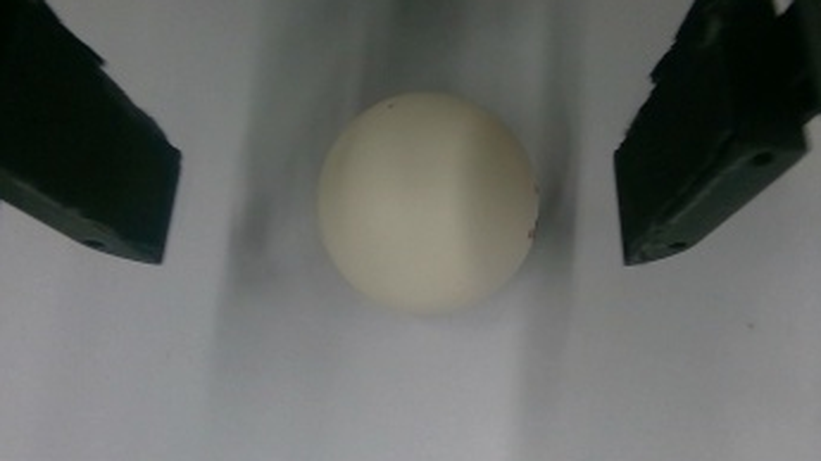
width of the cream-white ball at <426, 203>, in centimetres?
3.9
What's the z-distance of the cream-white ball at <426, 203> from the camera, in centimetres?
8.3
